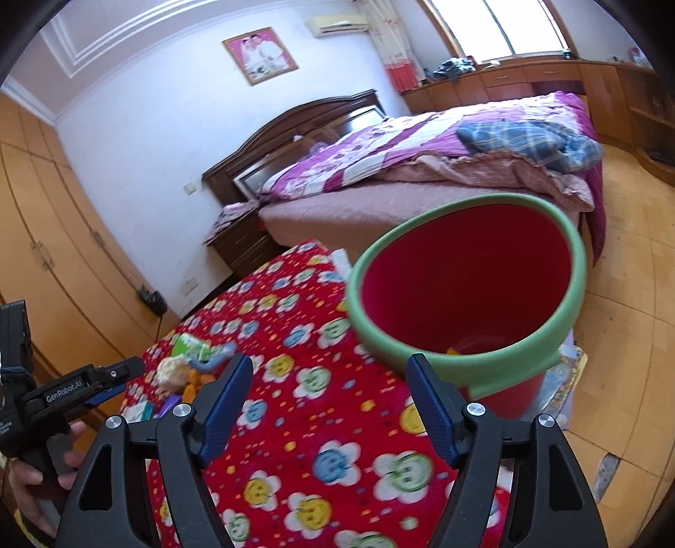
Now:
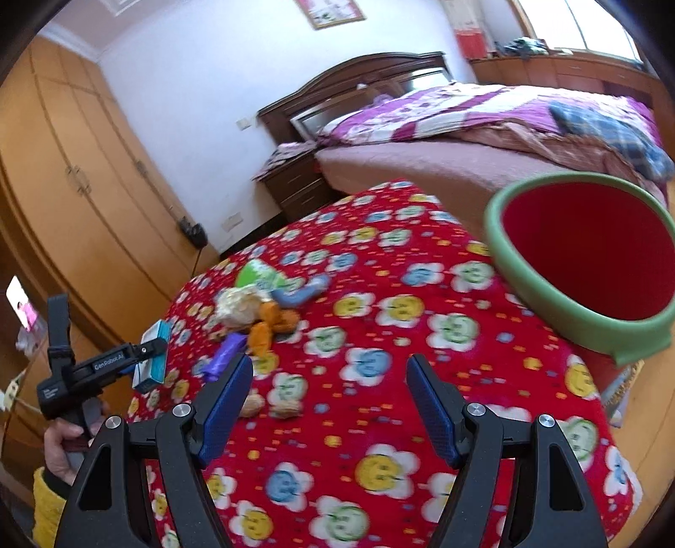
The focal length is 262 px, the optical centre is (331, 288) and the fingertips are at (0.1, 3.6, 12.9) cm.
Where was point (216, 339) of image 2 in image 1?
[162, 399]
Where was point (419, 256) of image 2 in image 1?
[300, 318]
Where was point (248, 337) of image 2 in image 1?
[182, 397]
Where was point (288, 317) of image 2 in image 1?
[205, 380]
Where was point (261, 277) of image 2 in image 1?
[190, 348]
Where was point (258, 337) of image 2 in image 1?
[188, 396]
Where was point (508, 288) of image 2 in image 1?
[357, 340]
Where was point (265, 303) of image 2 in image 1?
[191, 369]
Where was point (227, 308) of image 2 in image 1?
[165, 375]
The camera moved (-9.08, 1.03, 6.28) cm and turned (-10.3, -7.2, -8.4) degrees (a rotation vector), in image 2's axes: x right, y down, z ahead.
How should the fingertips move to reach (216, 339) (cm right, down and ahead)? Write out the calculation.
In image 1: (162, 399)
Lens distortion: too large to triangulate
Depth by eye ≈ 32.3 cm
Right of the camera ≈ -15.6 cm
Down from the camera ≈ 6.8 cm
Offset = (right, down, depth) − fingertips = (-15.6, 6.8, 32.3) − (0.1, 3.6, 12.9) = (-15.7, 3.2, 19.4) cm
Between the fingers? no
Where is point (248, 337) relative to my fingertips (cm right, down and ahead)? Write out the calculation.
In image 1: (182, 397)
Lens distortion: too large to triangulate
Depth by eye ≈ 28.2 cm
Right of the camera ≈ -9.5 cm
Down from the camera ≈ 5.6 cm
Offset = (right, down, depth) − fingertips = (-9.5, 5.6, 28.2) − (0.1, 3.6, 12.9) = (-9.6, 2.0, 15.3) cm
Between the fingers? no
